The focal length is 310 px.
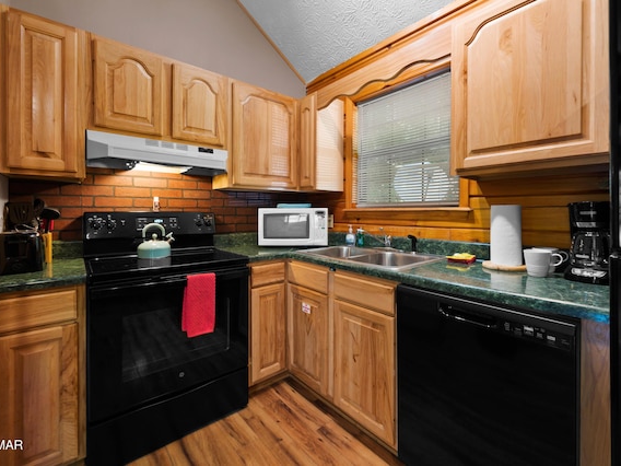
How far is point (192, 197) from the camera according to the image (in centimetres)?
245

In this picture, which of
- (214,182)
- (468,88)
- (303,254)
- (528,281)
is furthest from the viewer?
(214,182)

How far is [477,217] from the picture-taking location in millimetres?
1824

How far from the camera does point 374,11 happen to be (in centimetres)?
210

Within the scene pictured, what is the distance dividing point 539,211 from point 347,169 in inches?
59.2

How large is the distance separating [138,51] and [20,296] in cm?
147

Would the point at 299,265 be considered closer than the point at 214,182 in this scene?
Yes

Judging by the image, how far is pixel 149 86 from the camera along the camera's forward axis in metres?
1.95

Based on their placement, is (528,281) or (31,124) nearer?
(528,281)

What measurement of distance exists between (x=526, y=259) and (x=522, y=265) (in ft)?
0.57

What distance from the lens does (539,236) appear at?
5.14 ft

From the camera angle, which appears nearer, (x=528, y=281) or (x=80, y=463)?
(x=528, y=281)

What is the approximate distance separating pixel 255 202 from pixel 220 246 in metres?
0.51

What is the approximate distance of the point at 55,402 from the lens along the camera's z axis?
4.68 ft

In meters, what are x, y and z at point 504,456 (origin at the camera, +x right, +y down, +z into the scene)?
(0.68, 0.79, 1.05)

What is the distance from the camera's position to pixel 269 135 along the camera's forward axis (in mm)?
2454

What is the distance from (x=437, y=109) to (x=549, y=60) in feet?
2.96

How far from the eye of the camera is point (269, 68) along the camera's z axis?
111 inches

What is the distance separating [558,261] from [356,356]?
3.53ft

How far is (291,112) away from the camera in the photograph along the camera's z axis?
2.57 metres

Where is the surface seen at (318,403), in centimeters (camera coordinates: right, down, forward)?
(6, 110, 199)

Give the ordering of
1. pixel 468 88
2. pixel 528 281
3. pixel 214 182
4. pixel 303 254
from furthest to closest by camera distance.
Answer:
pixel 214 182, pixel 303 254, pixel 468 88, pixel 528 281

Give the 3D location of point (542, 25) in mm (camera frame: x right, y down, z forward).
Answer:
(948, -844, 1207)
